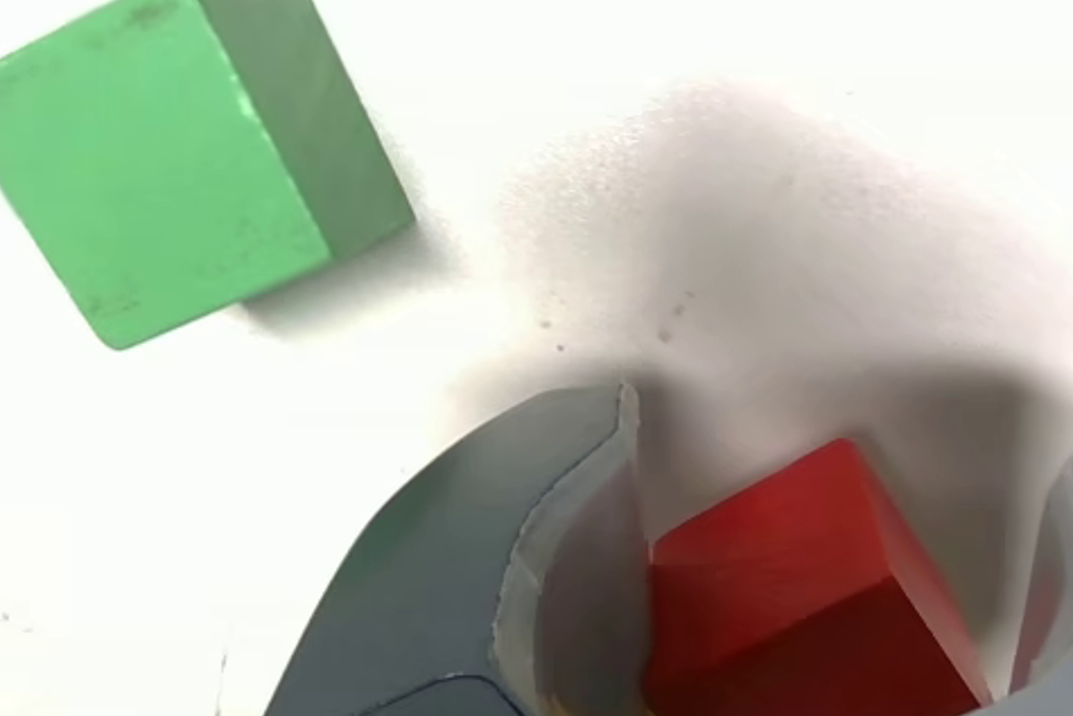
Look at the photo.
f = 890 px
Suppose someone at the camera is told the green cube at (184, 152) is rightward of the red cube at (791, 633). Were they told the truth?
no
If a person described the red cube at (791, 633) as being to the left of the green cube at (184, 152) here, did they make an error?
yes
